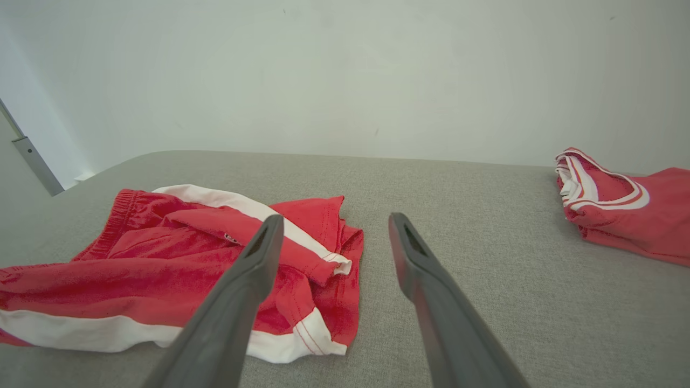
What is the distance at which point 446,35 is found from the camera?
0.477 meters

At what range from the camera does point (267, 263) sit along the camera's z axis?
88 millimetres

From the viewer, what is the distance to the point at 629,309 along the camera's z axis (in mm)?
192

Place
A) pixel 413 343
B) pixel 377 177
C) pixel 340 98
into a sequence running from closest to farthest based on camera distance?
pixel 413 343 < pixel 377 177 < pixel 340 98

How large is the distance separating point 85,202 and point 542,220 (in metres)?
0.623

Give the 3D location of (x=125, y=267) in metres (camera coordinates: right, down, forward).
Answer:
(-0.182, 0.044, 0.216)

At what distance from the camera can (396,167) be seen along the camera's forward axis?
416 millimetres

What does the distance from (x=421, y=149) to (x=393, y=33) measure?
235 millimetres

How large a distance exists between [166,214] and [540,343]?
0.346 metres

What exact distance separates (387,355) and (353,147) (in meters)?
0.526

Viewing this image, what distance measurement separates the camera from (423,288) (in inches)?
3.10

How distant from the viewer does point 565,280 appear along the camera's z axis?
0.216m

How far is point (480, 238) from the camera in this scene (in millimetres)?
264

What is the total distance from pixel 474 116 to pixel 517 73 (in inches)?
3.88

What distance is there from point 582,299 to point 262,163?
1.459ft

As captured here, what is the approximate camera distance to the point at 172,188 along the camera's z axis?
0.324 metres

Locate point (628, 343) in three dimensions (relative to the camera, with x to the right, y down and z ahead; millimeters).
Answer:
(197, 89, 171)

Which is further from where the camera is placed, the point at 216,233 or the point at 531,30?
the point at 531,30

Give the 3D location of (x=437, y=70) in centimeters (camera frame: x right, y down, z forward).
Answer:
(18.2, -28.1, 50.9)

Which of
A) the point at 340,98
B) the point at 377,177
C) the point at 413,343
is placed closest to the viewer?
the point at 413,343

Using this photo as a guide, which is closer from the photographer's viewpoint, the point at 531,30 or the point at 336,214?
the point at 336,214

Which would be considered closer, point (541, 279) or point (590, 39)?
point (541, 279)

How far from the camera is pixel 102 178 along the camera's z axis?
480 mm
